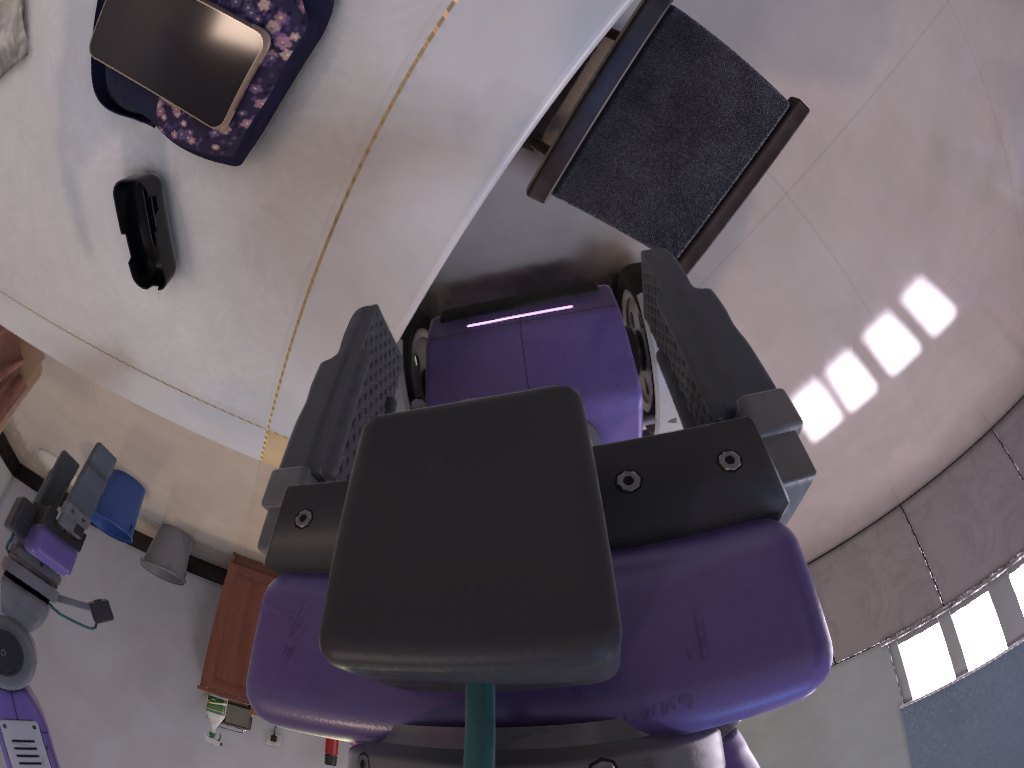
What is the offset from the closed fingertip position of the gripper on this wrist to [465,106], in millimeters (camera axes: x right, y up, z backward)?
(-34, 175, -117)

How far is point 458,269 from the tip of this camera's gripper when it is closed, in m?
0.764

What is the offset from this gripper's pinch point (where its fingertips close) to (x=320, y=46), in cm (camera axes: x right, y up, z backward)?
(-14.0, 21.7, -7.2)

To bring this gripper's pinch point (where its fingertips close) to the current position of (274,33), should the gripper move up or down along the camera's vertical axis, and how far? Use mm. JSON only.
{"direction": "up", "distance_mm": 200}

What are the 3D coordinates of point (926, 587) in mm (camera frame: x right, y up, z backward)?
(2454, -1205, -1531)

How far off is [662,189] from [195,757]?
3.050 metres

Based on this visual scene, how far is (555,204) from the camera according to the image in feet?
2.586

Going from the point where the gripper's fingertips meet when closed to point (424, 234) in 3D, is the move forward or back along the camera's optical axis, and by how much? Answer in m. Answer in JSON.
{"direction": "forward", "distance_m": 0.189}

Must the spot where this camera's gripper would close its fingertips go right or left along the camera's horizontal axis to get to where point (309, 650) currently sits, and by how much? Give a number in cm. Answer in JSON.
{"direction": "left", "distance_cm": 3.3}

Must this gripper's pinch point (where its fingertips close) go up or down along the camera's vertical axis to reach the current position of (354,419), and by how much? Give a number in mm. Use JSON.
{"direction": "down", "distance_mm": 38}

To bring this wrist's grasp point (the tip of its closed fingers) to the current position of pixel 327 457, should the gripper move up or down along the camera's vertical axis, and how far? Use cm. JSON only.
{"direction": "down", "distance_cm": 4.7}

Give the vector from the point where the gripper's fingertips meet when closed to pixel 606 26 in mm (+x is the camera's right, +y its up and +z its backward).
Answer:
(67, 225, -75)

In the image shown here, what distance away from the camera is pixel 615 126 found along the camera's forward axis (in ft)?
1.438

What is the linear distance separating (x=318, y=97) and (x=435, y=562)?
0.346 metres

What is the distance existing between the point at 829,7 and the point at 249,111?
38.86 inches

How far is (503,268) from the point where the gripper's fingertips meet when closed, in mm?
759

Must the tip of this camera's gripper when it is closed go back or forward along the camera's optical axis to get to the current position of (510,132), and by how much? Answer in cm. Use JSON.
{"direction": "forward", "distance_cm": 13.2}

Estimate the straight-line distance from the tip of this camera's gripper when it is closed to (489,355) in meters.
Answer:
0.557

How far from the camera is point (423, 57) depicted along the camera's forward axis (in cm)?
24.4

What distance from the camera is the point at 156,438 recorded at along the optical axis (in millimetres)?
1255
